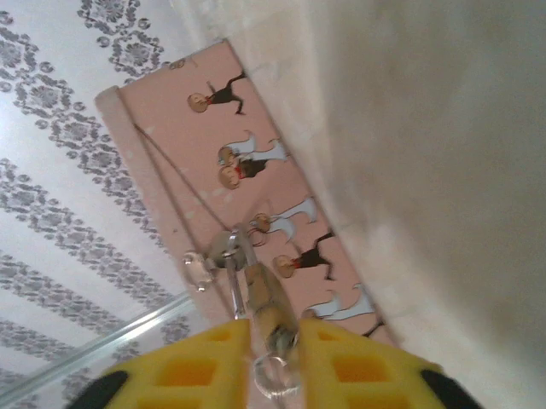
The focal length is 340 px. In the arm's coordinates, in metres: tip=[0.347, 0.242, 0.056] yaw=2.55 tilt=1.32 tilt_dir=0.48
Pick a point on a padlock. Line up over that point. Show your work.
Padlock: at (268, 298)
Spot straight below the gripper: (421, 252)
Error right in the image ≈ -0.007 m
Error up in the image ≈ -0.020 m
Image right, in the arm's axes = (cos(yaw), sin(yaw)) = (cos(2.55), sin(2.55)) = (-0.830, 0.558)
Image up, in the arm's axes = (-sin(yaw), cos(yaw)) = (-0.558, -0.830)
Move = error right × image right + error up × image up = -0.007 × (-0.830, 0.558) + (-0.020) × (-0.558, -0.830) = (0.017, 0.013) m
New position = tip + move = (0.347, 0.242) + (0.017, 0.013) = (0.364, 0.255) m
Distance to move = √(0.017² + 0.013²) = 0.021 m
Lined up before the move (within 0.02 m)? 0.021 ≥ 0.02, so no
